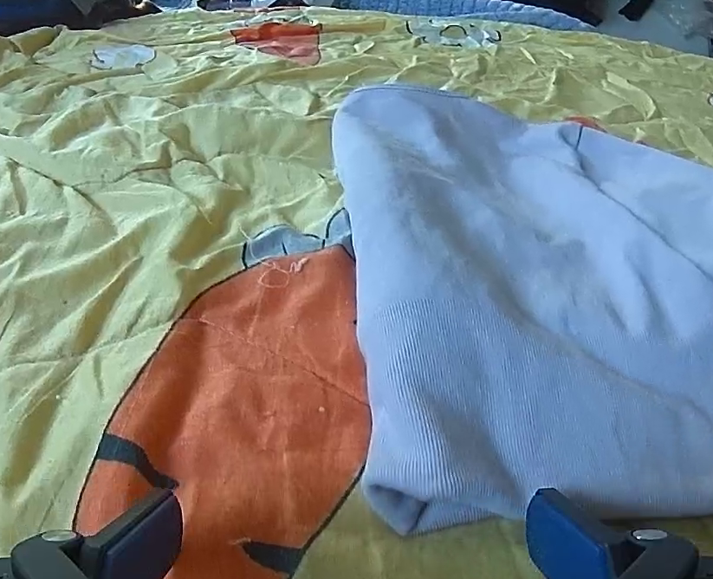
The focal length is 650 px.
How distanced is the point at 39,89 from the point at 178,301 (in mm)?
320

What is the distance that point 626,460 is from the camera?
16.6 cm

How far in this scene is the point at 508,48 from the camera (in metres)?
0.596

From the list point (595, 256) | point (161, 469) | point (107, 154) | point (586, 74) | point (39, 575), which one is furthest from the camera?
point (586, 74)

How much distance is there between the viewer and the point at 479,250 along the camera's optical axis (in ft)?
0.741

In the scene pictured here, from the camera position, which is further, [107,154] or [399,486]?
[107,154]

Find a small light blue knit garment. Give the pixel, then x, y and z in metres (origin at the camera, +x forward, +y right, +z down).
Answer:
(543,304), at (0.210, 0.062, 0.004)

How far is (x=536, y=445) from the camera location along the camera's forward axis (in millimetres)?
166

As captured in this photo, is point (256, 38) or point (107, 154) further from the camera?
point (256, 38)

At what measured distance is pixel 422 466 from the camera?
156 mm

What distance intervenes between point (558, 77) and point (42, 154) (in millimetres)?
414

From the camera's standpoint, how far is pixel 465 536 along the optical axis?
0.540ft

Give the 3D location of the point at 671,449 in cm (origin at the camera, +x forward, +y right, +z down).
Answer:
(17.0, 9.3, 4.5)

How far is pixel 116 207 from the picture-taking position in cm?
30.4

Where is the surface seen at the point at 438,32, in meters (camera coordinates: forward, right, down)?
(0.640, 0.085, -0.270)

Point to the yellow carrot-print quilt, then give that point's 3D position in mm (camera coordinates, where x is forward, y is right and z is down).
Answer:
(15, 254), at (265, -154, -18)

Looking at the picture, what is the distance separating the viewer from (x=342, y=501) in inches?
6.78

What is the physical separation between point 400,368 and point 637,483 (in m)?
0.074

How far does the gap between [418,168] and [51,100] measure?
31.8 cm
